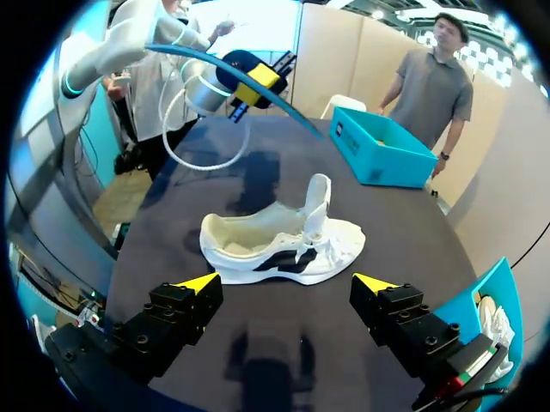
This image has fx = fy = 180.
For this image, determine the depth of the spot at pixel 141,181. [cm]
154.7 cm, roughly.
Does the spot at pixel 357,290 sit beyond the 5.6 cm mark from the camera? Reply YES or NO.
YES.
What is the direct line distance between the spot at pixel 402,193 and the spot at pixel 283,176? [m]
approx 0.396 m
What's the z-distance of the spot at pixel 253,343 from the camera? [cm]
The spot at pixel 253,343 sits about 22.1 cm away.
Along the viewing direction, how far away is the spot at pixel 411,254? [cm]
About 35.5 cm from the camera.
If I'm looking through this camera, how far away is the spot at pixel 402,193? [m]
Estimated at 0.513 m.
